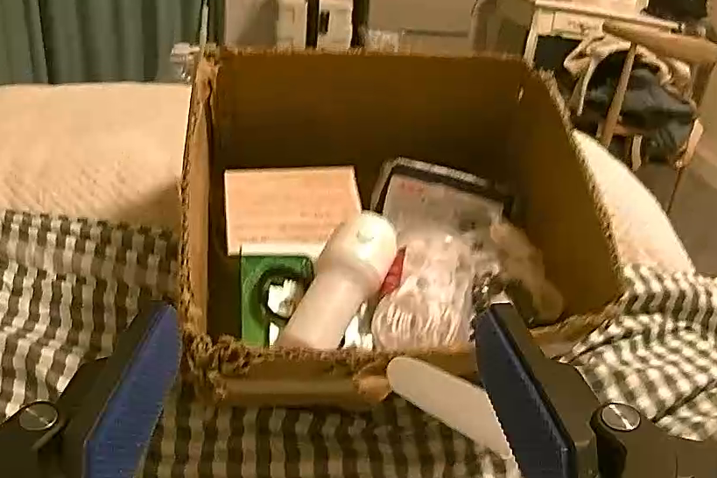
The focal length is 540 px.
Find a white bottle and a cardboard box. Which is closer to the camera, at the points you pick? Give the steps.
White bottle: at (353, 265), depth ≈ 30.1 cm
Cardboard box: at (484, 115), depth ≈ 44.1 cm
Compare the depths: 30.1 < 44.1
Closer: white bottle
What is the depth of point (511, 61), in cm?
41.2
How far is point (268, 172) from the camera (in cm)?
40.6
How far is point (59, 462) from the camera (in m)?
0.07
